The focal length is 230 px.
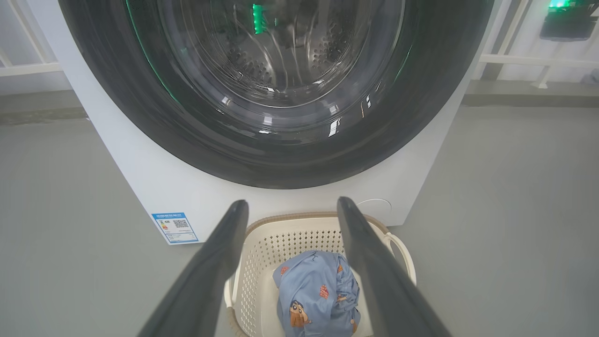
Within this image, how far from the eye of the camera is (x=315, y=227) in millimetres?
491

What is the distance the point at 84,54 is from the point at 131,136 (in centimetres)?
12.7

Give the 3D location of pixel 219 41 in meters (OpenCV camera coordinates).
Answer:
(-0.114, -0.199, 0.321)

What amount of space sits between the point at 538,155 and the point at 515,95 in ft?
1.770

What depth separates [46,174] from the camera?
0.772 metres

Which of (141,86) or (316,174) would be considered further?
(316,174)

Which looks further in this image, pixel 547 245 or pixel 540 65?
pixel 540 65

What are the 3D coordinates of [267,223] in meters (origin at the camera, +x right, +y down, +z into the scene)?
(-0.065, 0.086, 0.465)

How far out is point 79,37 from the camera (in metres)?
0.244

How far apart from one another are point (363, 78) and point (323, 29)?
0.095 meters

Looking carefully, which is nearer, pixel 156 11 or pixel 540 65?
pixel 156 11

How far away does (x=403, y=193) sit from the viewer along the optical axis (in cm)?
51.2

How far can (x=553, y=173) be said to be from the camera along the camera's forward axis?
80.1 cm

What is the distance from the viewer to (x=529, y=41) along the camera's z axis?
3.905 ft

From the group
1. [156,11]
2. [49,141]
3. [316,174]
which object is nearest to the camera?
[156,11]

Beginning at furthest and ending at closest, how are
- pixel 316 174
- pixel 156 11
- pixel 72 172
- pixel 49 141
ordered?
pixel 49 141 > pixel 72 172 > pixel 316 174 > pixel 156 11

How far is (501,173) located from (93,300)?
122.9cm

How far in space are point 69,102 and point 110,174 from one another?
69.7cm

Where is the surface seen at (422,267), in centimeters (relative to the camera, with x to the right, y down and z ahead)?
(28.9, 20.0, 53.6)

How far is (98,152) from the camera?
0.877 m

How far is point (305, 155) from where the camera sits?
14.87 inches

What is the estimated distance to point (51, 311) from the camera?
44.5 centimetres

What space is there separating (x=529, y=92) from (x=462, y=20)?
149.7 centimetres
